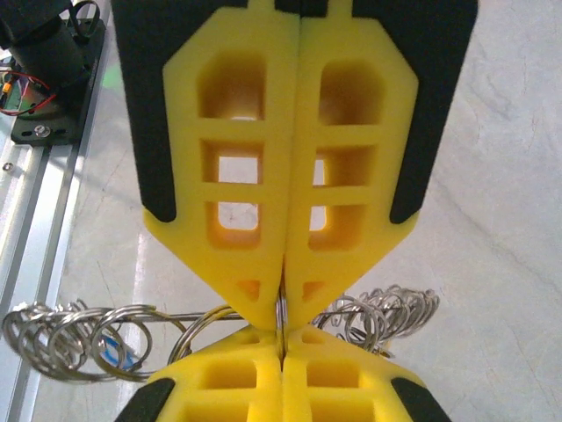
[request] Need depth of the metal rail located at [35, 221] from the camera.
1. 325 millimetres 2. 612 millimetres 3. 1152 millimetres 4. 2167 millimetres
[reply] 1
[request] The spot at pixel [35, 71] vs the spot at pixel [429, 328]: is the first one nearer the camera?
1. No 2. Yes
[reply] 1
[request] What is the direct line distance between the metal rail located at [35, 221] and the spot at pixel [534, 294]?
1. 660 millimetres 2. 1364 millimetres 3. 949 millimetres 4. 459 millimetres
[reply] 4
